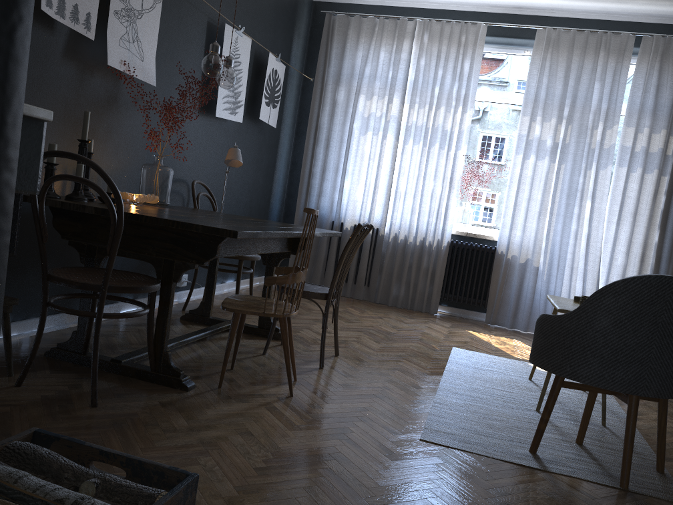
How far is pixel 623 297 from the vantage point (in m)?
2.14

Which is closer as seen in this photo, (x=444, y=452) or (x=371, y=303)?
(x=444, y=452)

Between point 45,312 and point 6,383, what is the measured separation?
32cm

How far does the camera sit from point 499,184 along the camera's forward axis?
5.94 metres

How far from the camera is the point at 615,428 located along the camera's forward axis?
291 cm

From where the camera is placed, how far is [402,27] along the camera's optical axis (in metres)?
5.73

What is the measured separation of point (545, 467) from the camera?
7.46 ft

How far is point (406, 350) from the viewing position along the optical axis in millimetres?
3977

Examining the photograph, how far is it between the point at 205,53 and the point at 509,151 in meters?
3.16

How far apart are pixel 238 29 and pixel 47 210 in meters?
2.20

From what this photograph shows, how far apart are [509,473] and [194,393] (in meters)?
1.31

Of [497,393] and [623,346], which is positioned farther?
[497,393]

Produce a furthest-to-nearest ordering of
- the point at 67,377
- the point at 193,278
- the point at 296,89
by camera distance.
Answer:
the point at 296,89
the point at 193,278
the point at 67,377

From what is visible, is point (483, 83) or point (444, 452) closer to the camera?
point (444, 452)

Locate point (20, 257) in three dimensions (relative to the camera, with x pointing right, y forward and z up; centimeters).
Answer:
(-154, 289, -2)

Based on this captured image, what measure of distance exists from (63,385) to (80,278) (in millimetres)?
446

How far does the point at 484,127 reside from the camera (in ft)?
19.6

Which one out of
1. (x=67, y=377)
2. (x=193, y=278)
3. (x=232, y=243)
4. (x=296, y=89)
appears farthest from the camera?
(x=296, y=89)

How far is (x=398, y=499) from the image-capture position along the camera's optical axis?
1831mm

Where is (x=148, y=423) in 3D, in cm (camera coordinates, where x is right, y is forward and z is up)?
(-68, 213, -62)

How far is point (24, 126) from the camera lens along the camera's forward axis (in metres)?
1.15

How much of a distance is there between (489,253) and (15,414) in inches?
175

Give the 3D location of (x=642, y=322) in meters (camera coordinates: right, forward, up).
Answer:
(1.10, 2.13, -0.25)
